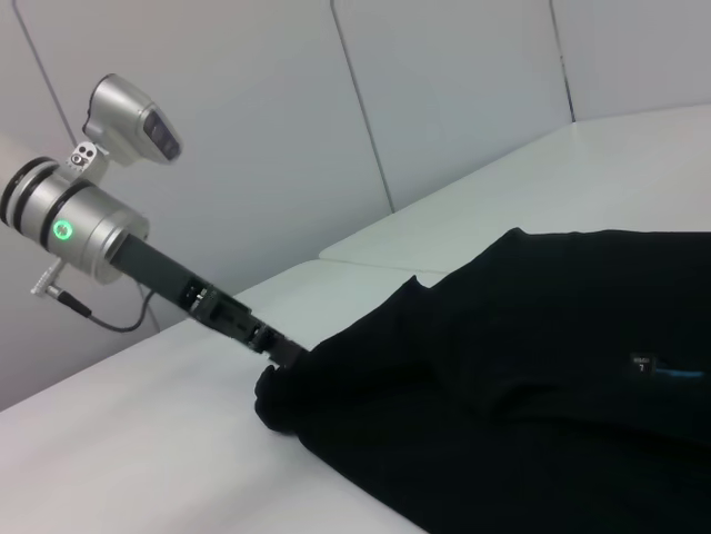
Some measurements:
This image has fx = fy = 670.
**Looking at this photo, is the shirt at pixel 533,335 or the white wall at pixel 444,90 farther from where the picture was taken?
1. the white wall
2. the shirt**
1.

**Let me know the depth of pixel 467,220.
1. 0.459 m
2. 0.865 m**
2.

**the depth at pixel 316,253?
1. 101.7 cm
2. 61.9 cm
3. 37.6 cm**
1.

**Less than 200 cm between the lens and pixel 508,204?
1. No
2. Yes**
2.

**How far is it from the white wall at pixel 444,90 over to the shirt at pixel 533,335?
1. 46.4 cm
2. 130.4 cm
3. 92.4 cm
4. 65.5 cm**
4.

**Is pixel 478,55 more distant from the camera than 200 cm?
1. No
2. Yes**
1.

